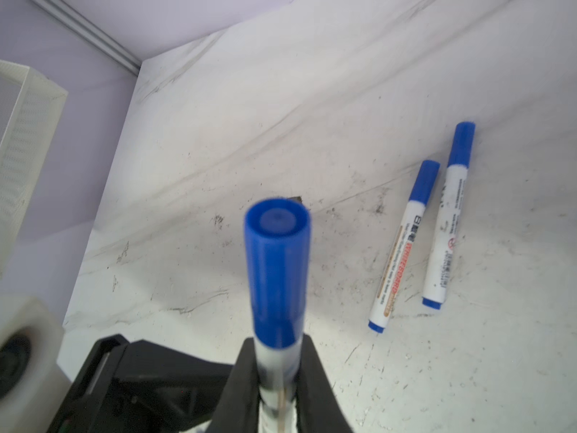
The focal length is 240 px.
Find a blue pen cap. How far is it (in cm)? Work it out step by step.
Location: (461, 152)
Endpoints: (458, 164), (466, 121)
Size in pixels = sqrt((466 - 458)^2 + (164 - 121)^2) = 44 px
Actual size: about 3.3 cm
Depth = focal length * actual size / size in pixels = 240 * 3.3 / 44 = 18.0 cm
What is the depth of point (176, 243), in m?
0.378
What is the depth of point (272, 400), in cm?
6.4
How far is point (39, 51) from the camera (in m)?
0.489
